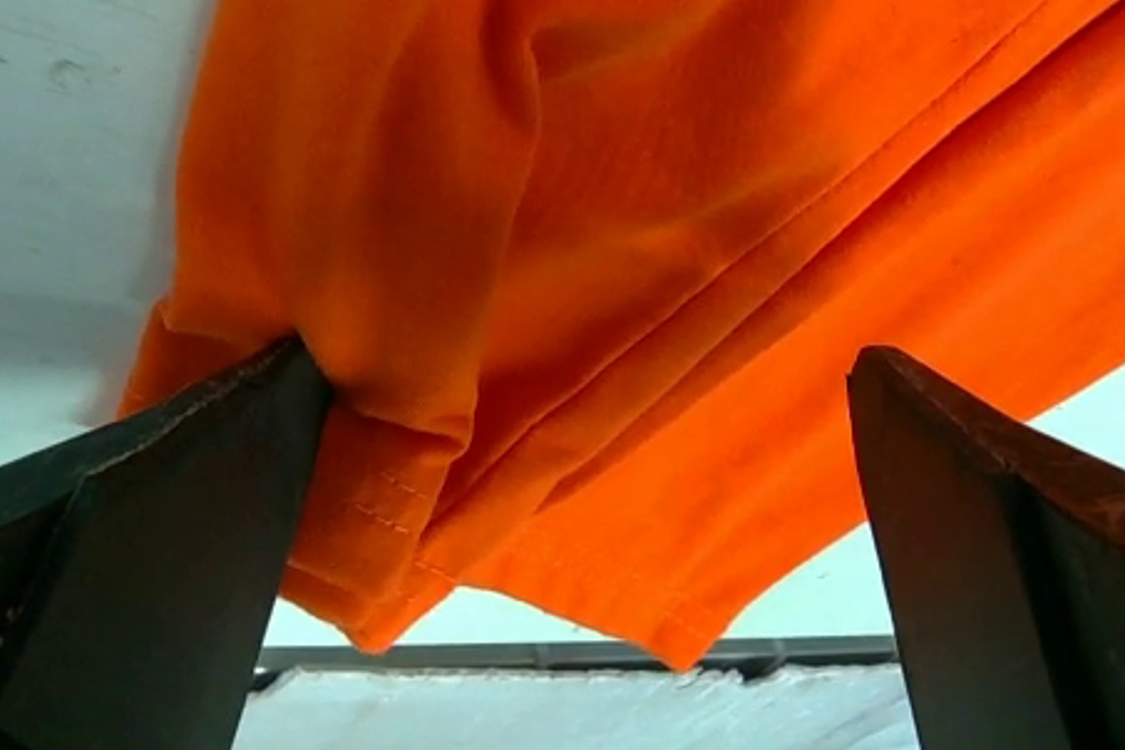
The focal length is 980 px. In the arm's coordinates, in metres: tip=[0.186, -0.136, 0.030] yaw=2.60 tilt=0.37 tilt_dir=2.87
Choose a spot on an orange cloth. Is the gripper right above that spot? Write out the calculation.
Orange cloth: at (718, 18)
Where the gripper would land: (569, 339)
Gap right in the picture: about 0.023 m
Gap up in the picture: about 0.050 m
Picture right, in the arm's axes = (cos(yaw), sin(yaw)) = (cos(2.60), sin(2.60)) = (-0.857, 0.516)
Picture up, in the arm's axes = (-sin(yaw), cos(yaw)) = (-0.516, -0.857)
Move = gap right * picture right + gap up * picture up = 0.023 * (-0.857, 0.516) + 0.050 * (-0.516, -0.857) = (-0.046, -0.031) m
New position = tip + move = (0.186, -0.136) + (-0.046, -0.031) = (0.140, -0.167) m
Distance to move = sqrt((-0.046)^2 + (-0.031)^2) = 0.055 m
Lined up (within 0.02 m)? 0.055 >= 0.02, so no
